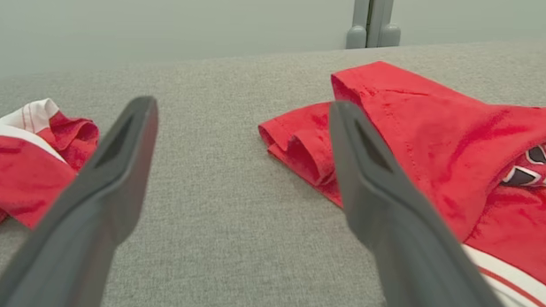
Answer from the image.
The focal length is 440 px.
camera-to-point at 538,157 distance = 0.321 m
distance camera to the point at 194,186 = 0.313 m
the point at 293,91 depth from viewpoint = 0.415 m
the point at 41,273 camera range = 0.063 m
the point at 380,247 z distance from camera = 0.083 m
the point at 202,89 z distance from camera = 0.419 m
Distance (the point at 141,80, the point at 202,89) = 0.072 m
